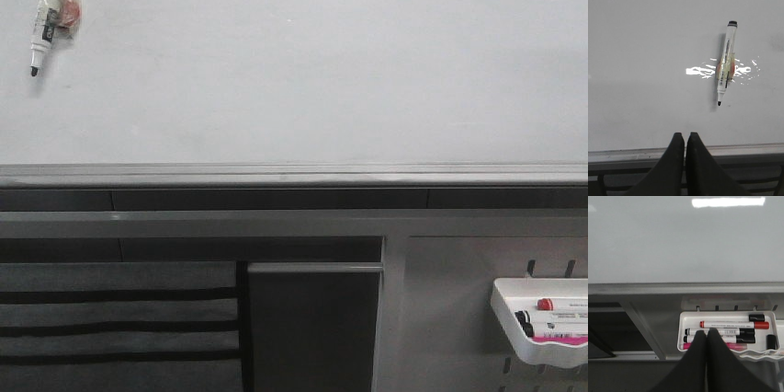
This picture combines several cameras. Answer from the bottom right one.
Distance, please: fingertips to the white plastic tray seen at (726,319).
Approx. 31.0 centimetres
